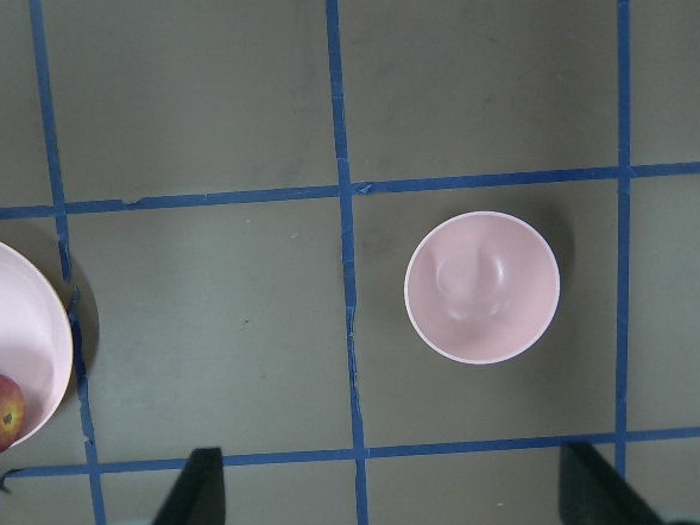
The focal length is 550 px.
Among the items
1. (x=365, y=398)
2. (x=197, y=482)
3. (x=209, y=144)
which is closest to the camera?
(x=197, y=482)

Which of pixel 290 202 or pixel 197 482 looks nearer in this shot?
pixel 197 482

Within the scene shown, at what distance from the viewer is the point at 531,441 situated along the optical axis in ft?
1.636

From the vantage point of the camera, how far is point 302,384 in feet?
1.605

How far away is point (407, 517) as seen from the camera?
50.9 centimetres

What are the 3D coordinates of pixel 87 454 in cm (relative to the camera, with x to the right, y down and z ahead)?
(-23.8, 17.4, 49.7)

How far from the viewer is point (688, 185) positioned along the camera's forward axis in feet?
1.524

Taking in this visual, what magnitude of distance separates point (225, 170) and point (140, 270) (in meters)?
0.113

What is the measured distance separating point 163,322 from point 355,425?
7.59 inches

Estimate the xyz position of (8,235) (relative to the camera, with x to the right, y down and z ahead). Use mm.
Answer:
(-290, -23, 466)

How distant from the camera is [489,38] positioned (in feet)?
1.462

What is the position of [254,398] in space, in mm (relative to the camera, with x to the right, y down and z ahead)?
(-85, 121, 491)

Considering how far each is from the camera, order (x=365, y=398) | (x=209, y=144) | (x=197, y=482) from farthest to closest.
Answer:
(x=365, y=398), (x=209, y=144), (x=197, y=482)

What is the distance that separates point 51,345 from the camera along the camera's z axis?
47.6cm

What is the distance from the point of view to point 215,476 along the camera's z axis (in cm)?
13.7

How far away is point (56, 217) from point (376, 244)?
0.892 ft

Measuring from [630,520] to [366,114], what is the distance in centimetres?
38.7

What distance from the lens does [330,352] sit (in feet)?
1.591

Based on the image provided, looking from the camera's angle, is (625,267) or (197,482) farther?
(625,267)

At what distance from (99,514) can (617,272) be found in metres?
0.514

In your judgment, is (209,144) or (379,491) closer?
(209,144)

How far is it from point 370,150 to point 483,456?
0.957 ft

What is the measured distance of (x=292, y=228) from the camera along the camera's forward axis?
46.8 centimetres
